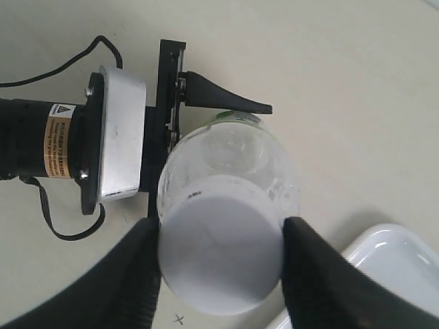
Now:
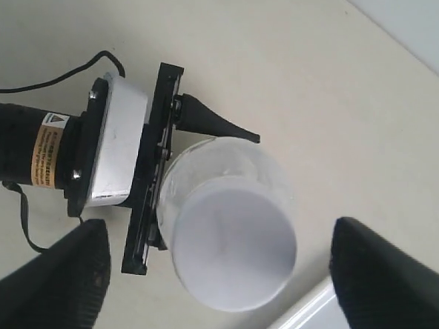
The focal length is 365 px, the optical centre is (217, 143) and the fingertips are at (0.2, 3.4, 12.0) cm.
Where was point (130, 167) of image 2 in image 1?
[135, 162]
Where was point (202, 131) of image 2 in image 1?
[211, 106]
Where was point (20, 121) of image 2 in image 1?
[27, 115]
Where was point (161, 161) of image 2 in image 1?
[170, 144]
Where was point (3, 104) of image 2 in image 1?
[9, 100]
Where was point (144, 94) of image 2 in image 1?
[142, 84]
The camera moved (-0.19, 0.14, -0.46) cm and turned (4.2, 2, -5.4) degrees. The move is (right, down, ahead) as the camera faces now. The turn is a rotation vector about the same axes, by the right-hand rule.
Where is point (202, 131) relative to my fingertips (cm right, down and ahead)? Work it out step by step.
Same point in image 1: (211, 106)
Lens distortion: small
Corrected for the turn = (211, 106) rotated by (-4.2, -2, 5.4) degrees = (201, 132)
Disparity in x = 201 - 202 = -1 px, too small to triangulate
Depth ~ 28.5 cm
Right of the camera = (x - centre x) * depth / focal length = (202 - 217) * 28.5 / 365 = -1.2 cm
Down from the camera = (y - centre y) * depth / focal length = (131 - 143) * 28.5 / 365 = -0.9 cm
From the fingertips = (right, down, depth) - fingertips = (-1.2, -0.9, 28.5) - (0.2, 3.4, 12.0) = (-1.4, -4.3, 16.5) cm
Is that point where the fingertips would close? no
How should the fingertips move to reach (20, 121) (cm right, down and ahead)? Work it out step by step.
Same point in image 1: (27, 115)
Lens distortion: small
Corrected for the turn = (27, 115) rotated by (-4.2, -2, 5.4) degrees = (14, 123)
Disparity in x = 14 - 20 = -6 px, too small to triangulate
Depth ~ 25.4 cm
Right of the camera = (x - centre x) * depth / focal length = (20 - 217) * 25.4 / 365 = -13.7 cm
Down from the camera = (y - centre y) * depth / focal length = (121 - 143) * 25.4 / 365 = -1.5 cm
From the fingertips = (right, down, depth) - fingertips = (-13.7, -1.5, 25.4) - (0.2, 3.4, 12.0) = (-13.9, -4.9, 13.4) cm
Is that point where the fingertips would close? no
